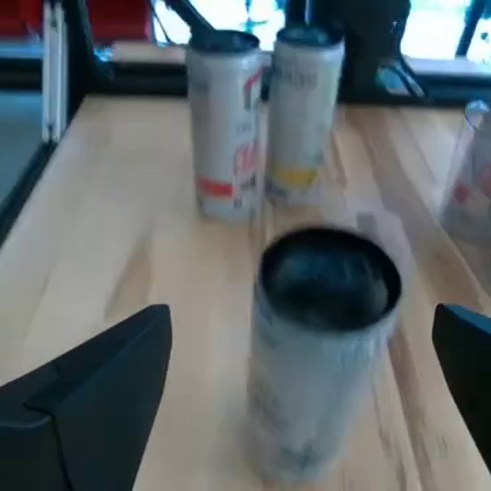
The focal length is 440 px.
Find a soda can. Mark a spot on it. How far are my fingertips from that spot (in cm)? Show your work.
Where the fingertips would meet: pixel (309, 320), depth ≈ 10.9 cm
Soda can: pixel (307, 280), depth ≈ 17.1 cm
Ahead = object depth − fingertip depth = 17.1 − 10.9 = 6.2 cm
Right of the fingertips ≈ 0.5 cm
Down from the fingertips ≈ -0.5 cm
Straight-line distance = √(ahead² + right² + down²) = √(6.2² + 0.5² + (-0.5)²) = 6.2 cm
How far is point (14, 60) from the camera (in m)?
0.588
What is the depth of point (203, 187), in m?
0.394
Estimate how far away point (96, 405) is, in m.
0.069
